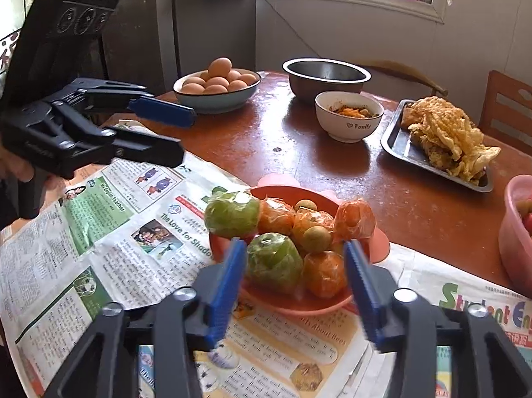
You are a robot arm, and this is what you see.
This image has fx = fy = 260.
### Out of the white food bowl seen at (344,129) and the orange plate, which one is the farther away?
The white food bowl.

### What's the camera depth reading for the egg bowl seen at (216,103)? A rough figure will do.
445 mm.

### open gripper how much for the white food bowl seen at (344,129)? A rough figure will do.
100 mm.

